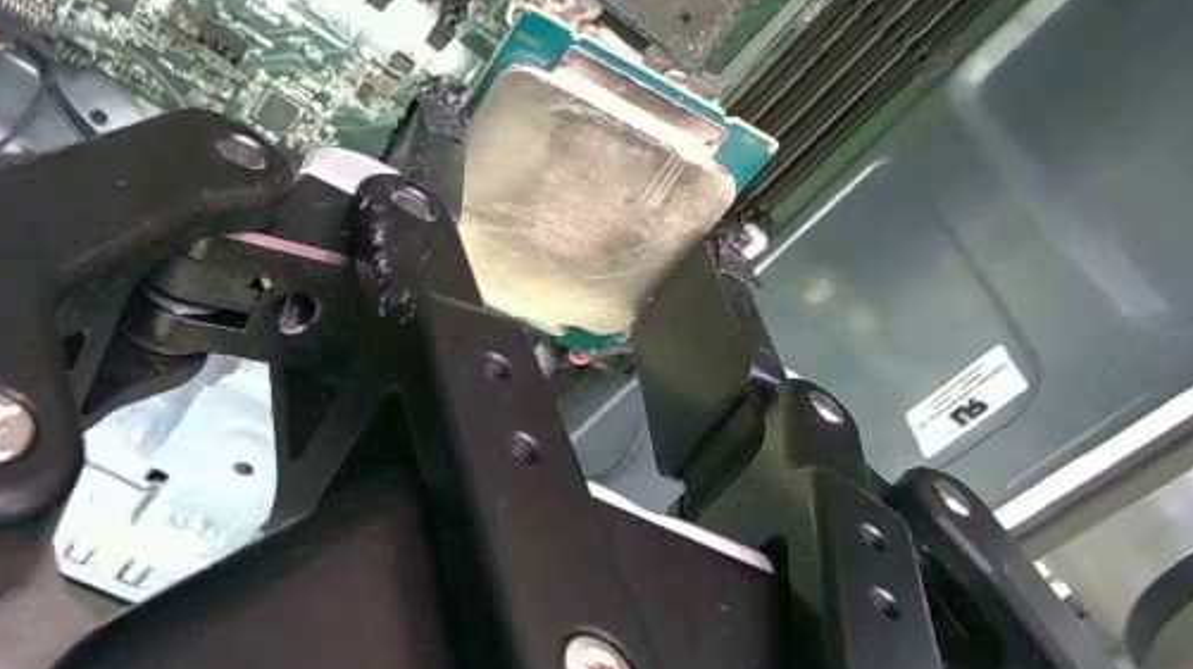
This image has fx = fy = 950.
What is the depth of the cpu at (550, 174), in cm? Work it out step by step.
Real size ≈ 4.0 cm
Edges: (468, 130), (686, 249)
Apparent size = √((686 − 468)² + (249 − 130)²) = 248 px
Depth = focal length × real size ÷ apparent size = 950 × 4.0 ÷ 248 = 15.3 cm
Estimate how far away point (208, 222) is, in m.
0.10
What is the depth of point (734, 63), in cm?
29.4
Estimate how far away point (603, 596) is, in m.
0.07
